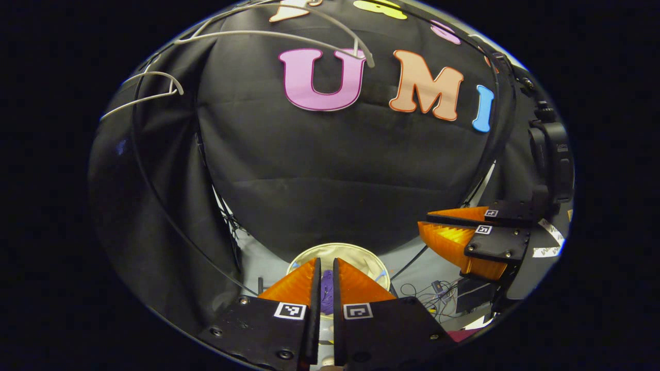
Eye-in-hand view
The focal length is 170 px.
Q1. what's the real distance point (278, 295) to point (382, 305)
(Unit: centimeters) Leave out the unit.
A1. 7.0

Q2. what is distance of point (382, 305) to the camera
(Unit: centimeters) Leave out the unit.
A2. 7.1

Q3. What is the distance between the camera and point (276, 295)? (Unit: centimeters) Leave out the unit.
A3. 8.8

